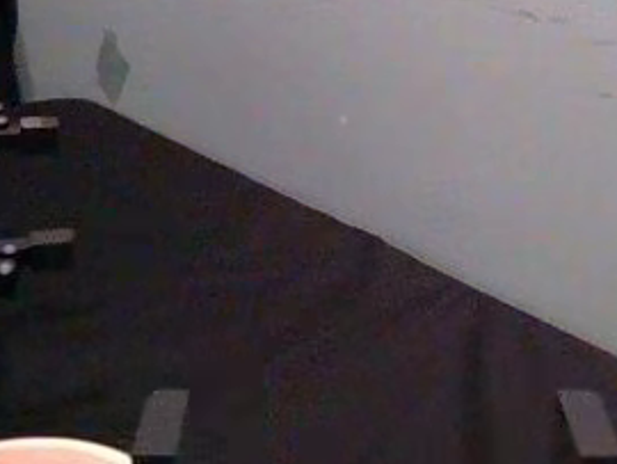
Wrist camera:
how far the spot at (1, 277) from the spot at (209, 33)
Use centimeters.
38.6 cm.
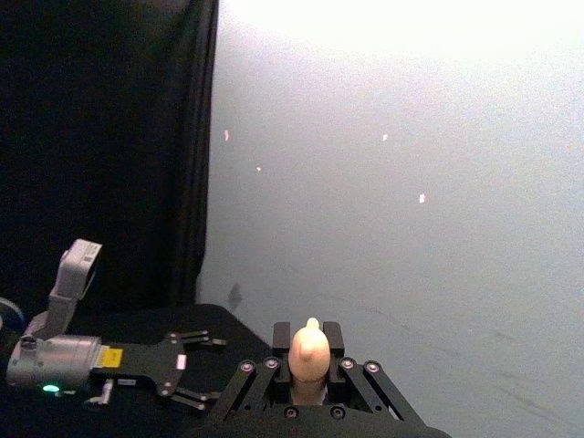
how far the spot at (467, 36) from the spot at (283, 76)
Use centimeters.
40.2 cm.
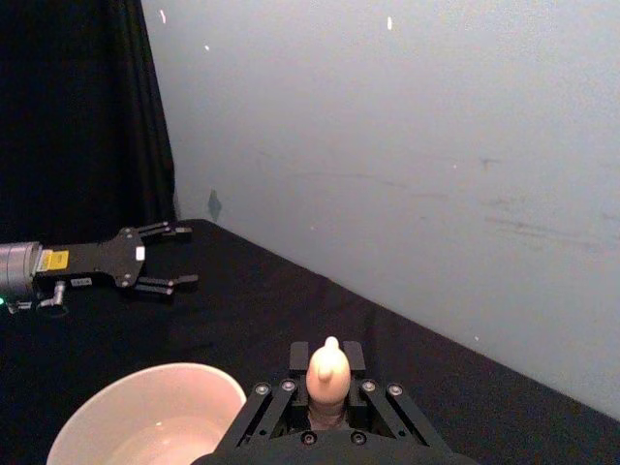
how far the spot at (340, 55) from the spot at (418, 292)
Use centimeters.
32.3 cm.
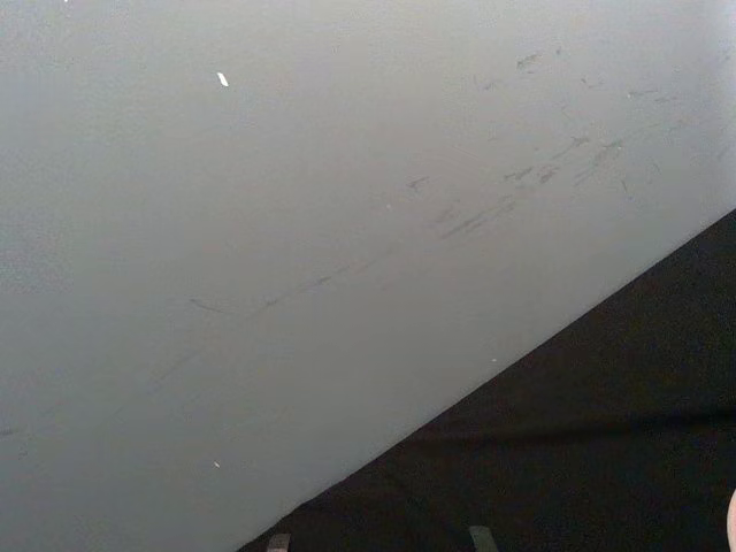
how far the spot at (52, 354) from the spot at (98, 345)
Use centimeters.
3.0 cm.
